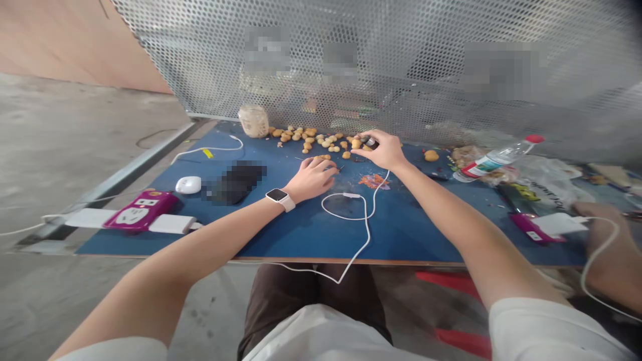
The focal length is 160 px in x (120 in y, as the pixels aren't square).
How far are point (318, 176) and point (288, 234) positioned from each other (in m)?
0.172

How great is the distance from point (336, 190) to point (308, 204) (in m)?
0.099

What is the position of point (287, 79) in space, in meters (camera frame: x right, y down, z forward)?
(-0.106, -0.478, 0.546)

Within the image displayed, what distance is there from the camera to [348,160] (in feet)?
1.732

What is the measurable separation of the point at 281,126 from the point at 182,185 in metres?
0.420

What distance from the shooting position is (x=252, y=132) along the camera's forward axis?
512 mm

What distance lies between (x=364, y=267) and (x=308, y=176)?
0.488 m

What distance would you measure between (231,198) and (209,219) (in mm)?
71

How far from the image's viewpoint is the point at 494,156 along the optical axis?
1.509 ft

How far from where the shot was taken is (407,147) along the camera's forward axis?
67.0 cm

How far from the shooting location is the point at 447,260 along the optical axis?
0.334 m

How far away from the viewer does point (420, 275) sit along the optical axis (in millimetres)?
1005

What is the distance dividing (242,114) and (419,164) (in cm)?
64.5

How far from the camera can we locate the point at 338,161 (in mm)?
515

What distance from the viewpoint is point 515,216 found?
1.447 ft

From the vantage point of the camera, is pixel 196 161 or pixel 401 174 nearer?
pixel 401 174

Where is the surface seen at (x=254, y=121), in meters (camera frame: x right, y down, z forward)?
(-0.196, -0.250, 0.481)

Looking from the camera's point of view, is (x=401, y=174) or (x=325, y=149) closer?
(x=401, y=174)

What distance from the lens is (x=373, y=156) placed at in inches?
14.67

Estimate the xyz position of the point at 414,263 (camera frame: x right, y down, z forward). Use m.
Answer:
(0.201, 0.223, 0.326)

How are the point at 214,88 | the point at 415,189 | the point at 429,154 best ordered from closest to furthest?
1. the point at 415,189
2. the point at 214,88
3. the point at 429,154

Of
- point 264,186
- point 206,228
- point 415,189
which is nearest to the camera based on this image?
point 206,228
